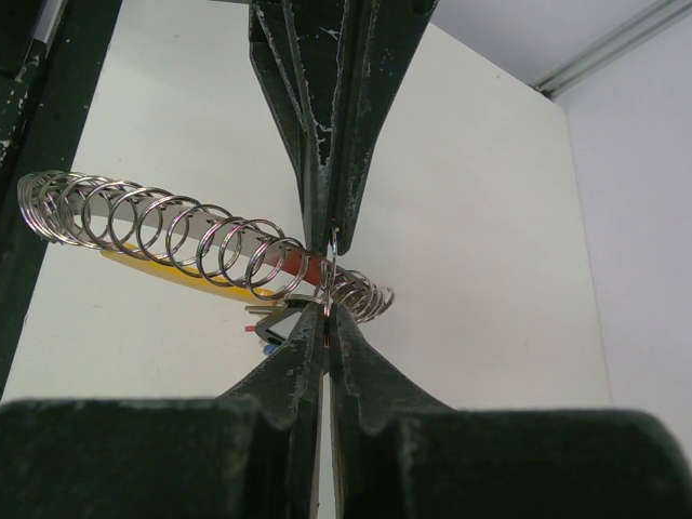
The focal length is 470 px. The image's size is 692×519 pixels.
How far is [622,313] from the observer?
67.7 cm

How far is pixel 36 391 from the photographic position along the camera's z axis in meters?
0.29

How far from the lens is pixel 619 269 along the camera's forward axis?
69.6 centimetres

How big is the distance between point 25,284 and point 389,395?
0.32 meters

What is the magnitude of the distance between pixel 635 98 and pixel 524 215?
28.1cm

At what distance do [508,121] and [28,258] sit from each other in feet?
2.15

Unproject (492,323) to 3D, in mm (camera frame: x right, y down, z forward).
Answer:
(175, 77, 561)

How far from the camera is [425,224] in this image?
0.55 m

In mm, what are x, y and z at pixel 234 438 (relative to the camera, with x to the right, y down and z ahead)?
(-8, 12, 32)

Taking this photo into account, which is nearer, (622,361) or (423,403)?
(423,403)

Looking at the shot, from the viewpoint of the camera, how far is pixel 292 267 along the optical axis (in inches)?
5.70

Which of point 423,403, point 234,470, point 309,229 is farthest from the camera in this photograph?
point 309,229

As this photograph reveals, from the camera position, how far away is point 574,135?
0.82m

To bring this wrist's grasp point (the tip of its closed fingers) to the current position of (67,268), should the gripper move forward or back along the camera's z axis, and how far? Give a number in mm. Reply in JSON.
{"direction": "forward", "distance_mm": 172}

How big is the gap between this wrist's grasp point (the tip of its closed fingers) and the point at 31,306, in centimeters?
25.5

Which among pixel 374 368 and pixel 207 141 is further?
pixel 207 141

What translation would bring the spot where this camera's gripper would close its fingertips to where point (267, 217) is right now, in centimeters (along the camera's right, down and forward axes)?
(-6.6, -5.6, 27.8)

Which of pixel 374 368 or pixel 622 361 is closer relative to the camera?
pixel 374 368

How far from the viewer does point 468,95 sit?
2.223 ft

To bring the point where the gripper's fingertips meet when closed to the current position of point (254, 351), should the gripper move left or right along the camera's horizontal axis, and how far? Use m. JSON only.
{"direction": "left", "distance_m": 0.069}

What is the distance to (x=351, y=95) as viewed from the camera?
0.417 ft

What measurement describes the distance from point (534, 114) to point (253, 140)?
1.747ft

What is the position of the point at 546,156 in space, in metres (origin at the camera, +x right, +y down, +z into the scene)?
(0.322, -0.166, 0.754)

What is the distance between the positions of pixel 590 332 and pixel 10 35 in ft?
2.45

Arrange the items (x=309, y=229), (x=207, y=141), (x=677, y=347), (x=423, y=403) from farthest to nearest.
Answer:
(x=677, y=347) > (x=207, y=141) > (x=309, y=229) > (x=423, y=403)

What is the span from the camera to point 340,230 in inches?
5.86

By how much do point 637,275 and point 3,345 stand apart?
0.74 m
